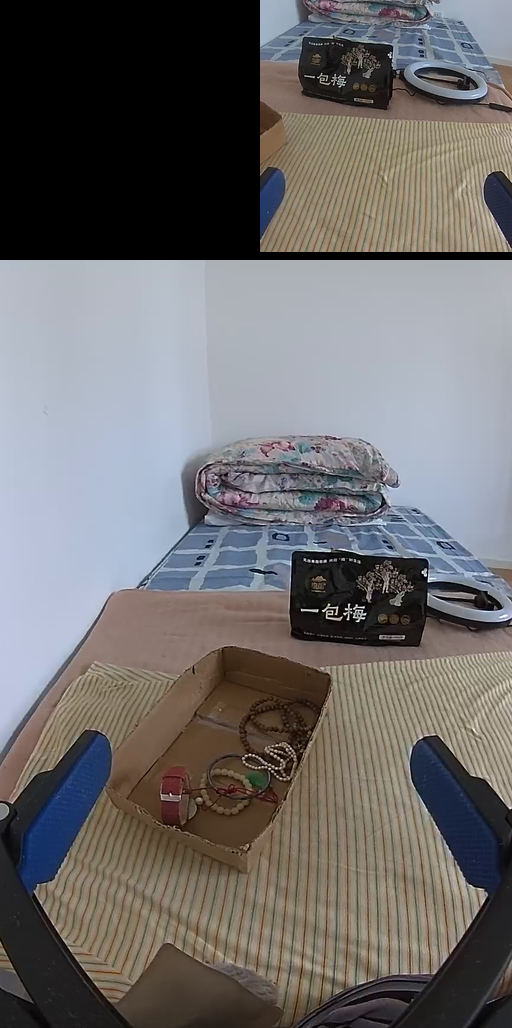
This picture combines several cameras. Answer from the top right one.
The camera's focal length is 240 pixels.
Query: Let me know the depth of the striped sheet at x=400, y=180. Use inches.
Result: 16.0 in.
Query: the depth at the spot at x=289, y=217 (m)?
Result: 0.328 m.
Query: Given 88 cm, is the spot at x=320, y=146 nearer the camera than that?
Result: Yes.
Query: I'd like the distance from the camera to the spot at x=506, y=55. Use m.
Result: 1.699 m.
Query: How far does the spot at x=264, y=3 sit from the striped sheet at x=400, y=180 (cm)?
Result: 96.9 cm.
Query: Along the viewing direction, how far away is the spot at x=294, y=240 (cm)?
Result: 30.1 cm.
